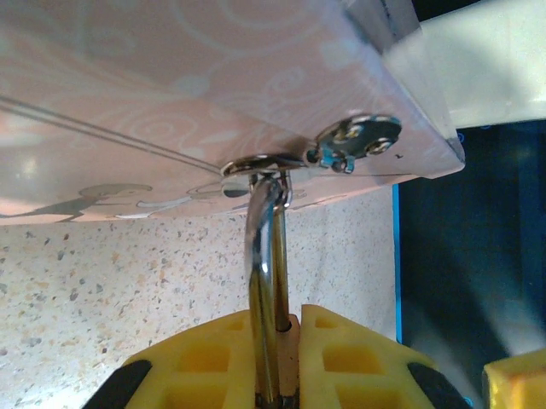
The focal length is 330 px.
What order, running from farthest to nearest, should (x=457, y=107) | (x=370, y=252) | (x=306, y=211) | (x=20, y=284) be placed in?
(x=370, y=252)
(x=457, y=107)
(x=306, y=211)
(x=20, y=284)

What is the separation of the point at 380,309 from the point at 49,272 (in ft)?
1.388

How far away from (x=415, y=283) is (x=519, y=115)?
331 millimetres

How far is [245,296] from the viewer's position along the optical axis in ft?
0.695

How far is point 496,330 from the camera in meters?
0.507

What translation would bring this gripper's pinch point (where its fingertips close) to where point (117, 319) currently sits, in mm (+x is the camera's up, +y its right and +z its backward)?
(-15, -67, -47)

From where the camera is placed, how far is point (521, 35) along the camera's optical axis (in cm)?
31.2

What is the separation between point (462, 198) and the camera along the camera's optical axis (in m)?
0.537

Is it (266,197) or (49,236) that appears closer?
(266,197)

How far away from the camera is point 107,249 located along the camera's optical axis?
13.7cm

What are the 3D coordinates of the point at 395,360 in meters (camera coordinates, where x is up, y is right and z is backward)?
(-0.030, 0.024, -0.063)

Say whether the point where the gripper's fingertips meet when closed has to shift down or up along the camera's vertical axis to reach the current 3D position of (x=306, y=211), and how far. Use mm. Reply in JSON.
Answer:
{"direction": "up", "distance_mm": 28}

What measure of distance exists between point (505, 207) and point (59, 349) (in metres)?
0.583

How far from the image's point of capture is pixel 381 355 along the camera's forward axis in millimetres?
66

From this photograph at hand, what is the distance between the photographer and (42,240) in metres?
0.118

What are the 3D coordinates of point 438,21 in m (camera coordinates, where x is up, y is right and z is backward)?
(0.197, 0.178, -0.354)

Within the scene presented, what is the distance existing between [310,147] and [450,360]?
2.021ft

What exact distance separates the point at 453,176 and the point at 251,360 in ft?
1.884

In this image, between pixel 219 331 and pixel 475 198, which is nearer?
pixel 219 331

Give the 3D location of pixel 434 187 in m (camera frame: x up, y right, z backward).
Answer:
(0.028, 0.275, -0.562)

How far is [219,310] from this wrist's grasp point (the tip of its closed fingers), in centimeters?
10.8

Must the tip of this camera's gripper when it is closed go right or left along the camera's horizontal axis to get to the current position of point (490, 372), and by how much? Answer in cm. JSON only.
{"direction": "right", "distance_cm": 8.2}

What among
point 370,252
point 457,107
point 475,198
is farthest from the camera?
point 475,198

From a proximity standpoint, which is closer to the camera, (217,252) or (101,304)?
(101,304)

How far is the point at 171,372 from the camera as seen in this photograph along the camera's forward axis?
6.0 centimetres

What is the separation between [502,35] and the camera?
0.320m
